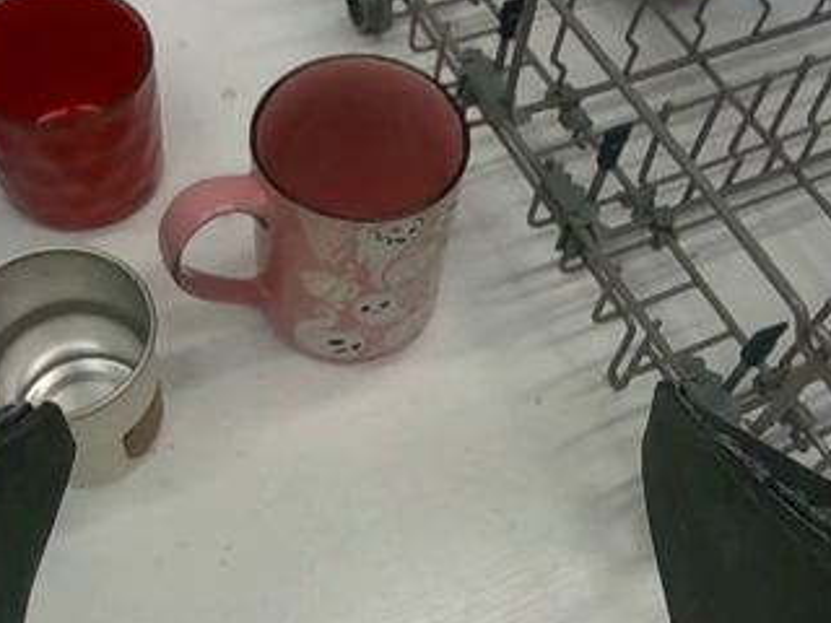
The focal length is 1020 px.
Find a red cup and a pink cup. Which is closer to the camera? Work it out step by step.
Red cup: pixel (55, 61), depth: about 49.7 cm
Pink cup: pixel (357, 138), depth: about 40.7 cm
Depths: 40.7 < 49.7
Closer to the camera: pink cup
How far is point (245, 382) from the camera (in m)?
0.47
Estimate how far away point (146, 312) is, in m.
0.40
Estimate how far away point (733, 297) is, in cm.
51.5
